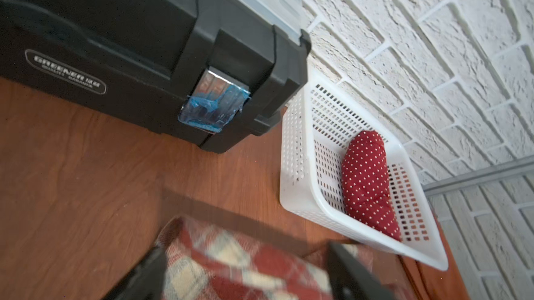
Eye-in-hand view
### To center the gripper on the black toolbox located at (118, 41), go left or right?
Left.

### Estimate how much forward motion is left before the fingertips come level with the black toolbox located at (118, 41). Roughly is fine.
Around 10 centimeters.

